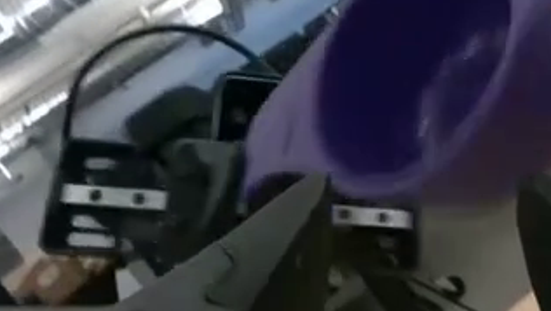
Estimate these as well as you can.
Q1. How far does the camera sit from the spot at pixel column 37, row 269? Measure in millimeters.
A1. 4748 millimeters

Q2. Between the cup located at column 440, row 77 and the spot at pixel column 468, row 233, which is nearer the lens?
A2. the cup located at column 440, row 77

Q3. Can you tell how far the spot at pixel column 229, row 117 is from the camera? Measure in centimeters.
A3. 32.3 centimeters

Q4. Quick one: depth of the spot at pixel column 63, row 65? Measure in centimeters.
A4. 464.6 centimeters

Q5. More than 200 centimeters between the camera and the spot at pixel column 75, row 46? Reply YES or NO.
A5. YES

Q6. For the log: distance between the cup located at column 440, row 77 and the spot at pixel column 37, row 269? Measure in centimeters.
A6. 503.0 centimeters

